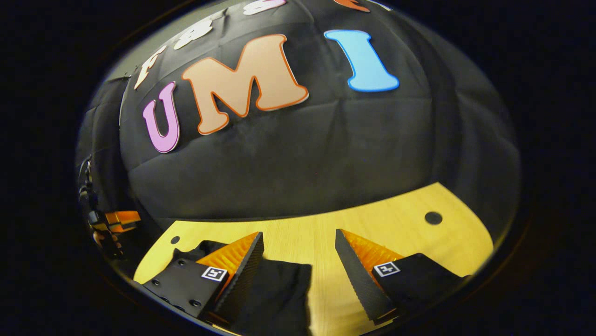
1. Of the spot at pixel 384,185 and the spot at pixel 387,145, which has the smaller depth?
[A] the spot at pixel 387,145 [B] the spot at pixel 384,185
A
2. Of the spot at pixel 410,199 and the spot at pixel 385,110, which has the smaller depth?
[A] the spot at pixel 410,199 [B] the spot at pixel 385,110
B
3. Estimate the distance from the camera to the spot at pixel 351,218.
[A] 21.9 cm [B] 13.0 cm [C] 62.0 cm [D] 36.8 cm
D
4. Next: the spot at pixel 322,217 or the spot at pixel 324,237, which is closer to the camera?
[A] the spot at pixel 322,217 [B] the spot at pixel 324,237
B
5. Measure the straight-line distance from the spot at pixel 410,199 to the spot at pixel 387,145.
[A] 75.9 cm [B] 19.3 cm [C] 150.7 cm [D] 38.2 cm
B
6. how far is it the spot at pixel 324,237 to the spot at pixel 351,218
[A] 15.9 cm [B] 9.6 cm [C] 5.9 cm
B
